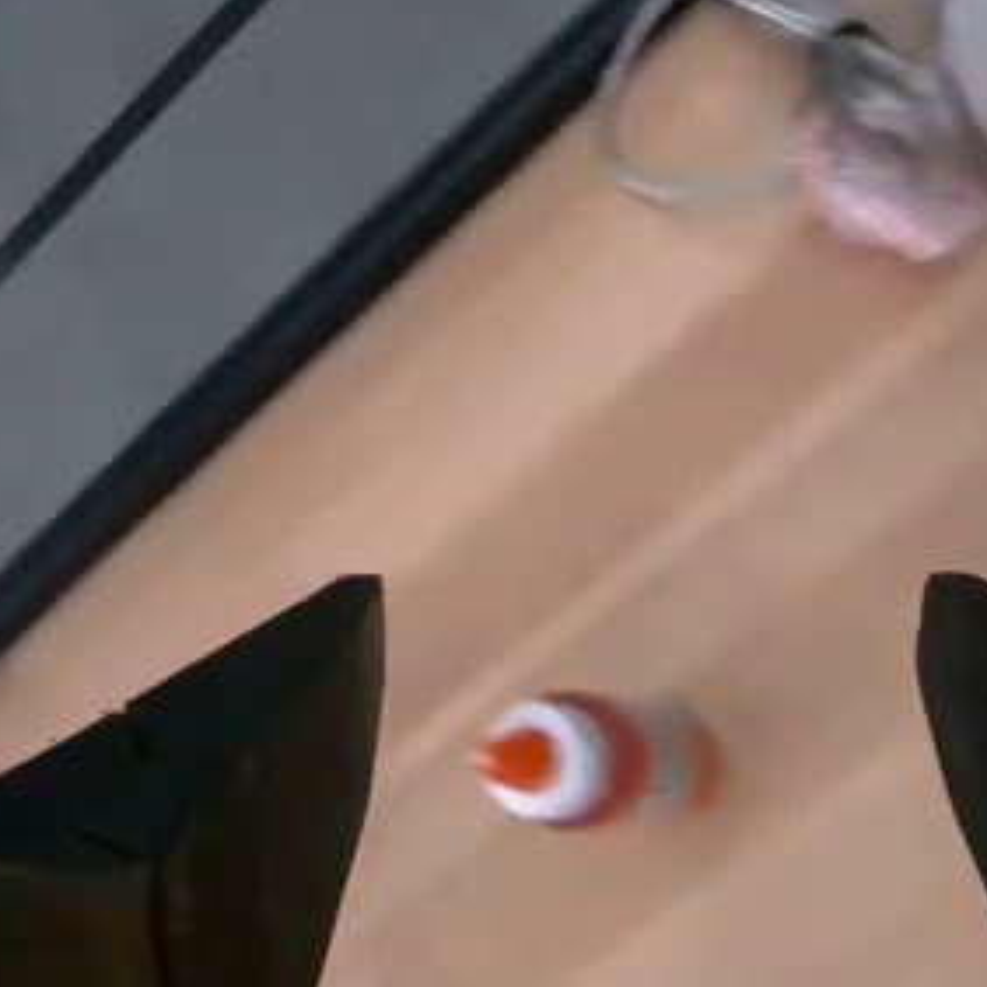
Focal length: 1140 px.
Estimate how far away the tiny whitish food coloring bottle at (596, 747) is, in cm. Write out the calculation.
Actual size ≈ 2.9 cm
Edge pixels: (596, 698), (596, 824)
Size in the image = 824 − 698 = 126 px
Depth = focal length × actual size / size in the image = 1140 × 2.9 / 126 = 26.2 cm
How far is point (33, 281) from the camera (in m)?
1.671
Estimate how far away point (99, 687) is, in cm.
44.1
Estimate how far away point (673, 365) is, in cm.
37.8
